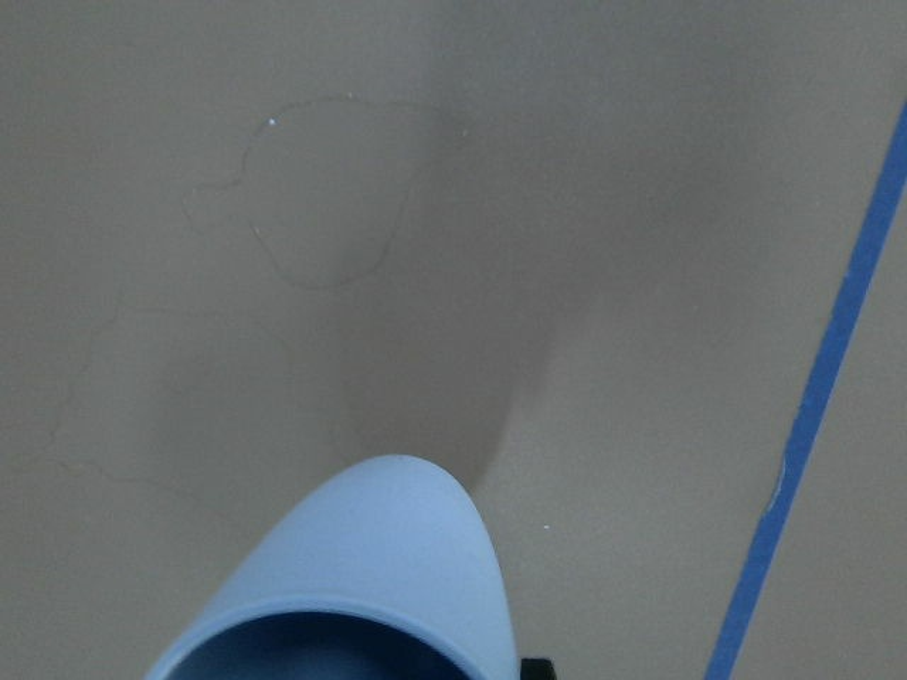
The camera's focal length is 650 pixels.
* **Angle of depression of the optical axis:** 80°
